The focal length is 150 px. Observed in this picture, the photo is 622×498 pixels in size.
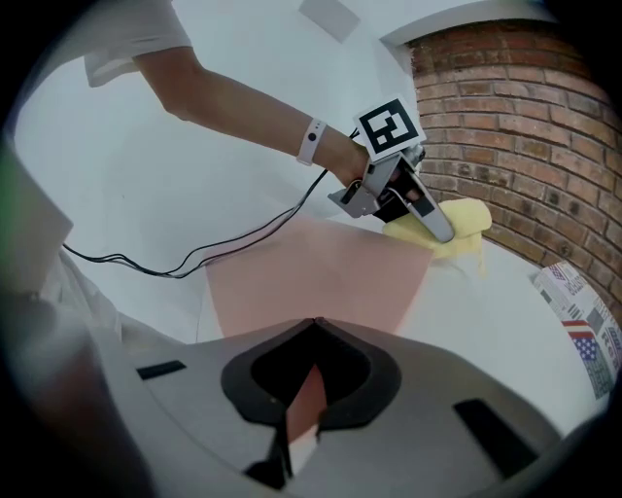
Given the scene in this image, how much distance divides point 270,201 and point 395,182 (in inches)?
15.57

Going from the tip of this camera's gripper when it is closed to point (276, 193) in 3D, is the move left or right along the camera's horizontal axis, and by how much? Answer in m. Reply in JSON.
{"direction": "left", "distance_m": 0.118}

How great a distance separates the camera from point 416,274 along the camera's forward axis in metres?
0.134

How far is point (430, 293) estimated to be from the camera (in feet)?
0.579

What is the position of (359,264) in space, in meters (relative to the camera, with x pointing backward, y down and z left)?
(-0.173, 0.019, -0.054)

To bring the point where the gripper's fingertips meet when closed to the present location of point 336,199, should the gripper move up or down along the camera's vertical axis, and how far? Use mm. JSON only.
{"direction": "up", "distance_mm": 127}

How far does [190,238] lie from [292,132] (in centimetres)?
43.0

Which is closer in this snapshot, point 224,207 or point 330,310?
point 330,310

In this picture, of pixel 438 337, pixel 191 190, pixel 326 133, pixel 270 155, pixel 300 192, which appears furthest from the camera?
pixel 300 192

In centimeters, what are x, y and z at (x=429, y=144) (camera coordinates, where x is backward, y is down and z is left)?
(-41.1, -40.2, -44.3)

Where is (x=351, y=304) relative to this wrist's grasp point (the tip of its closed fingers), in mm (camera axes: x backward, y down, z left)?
(-30, 3, -43)

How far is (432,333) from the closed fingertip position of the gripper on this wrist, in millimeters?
155

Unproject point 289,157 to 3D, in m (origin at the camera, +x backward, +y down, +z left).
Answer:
(-0.432, -0.298, 0.082)

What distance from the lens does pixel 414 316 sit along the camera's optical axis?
15.5 centimetres

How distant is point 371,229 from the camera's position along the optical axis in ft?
1.215

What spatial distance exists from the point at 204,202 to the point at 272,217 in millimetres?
220

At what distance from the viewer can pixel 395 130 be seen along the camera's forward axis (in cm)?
12.1

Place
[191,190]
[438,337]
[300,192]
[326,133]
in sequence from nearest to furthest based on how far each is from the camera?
[438,337] → [326,133] → [191,190] → [300,192]

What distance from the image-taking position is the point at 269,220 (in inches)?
19.11

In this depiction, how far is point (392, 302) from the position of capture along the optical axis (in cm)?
11.6

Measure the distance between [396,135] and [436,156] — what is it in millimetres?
525

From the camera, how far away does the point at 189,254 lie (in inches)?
15.31

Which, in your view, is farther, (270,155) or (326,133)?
(270,155)

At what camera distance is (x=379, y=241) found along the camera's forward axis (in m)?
0.204

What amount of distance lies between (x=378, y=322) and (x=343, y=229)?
176 millimetres

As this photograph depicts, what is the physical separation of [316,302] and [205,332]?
0.165 meters

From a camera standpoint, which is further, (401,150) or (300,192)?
(300,192)
